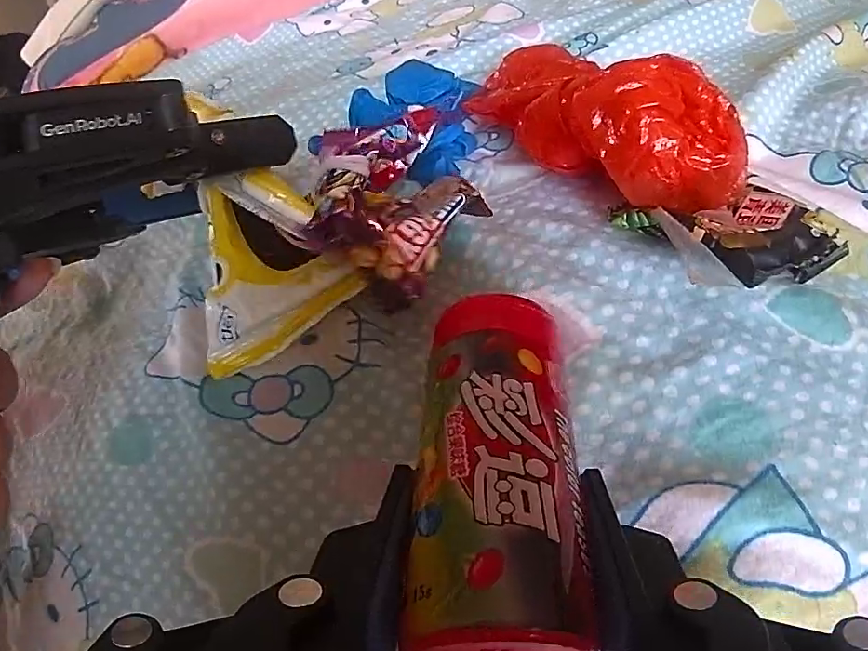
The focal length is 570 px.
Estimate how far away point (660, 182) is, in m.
0.154
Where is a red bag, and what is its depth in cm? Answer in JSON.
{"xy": [633, 126], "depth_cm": 14.8}
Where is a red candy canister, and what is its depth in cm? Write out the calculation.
Location: (498, 479)
Endpoints: (414, 489), (578, 489)
Size in pixels = 578 - 414 = 164 px
True size ≈ 3.1 cm
Distance from the camera = focal length · true size / size in pixels = 570 · 3.1 / 164 = 10.8 cm
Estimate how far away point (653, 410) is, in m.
0.146
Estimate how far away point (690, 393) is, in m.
0.146
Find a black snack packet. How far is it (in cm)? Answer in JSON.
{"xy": [772, 237], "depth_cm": 14.8}
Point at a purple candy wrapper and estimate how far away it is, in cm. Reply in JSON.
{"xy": [363, 191], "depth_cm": 18.1}
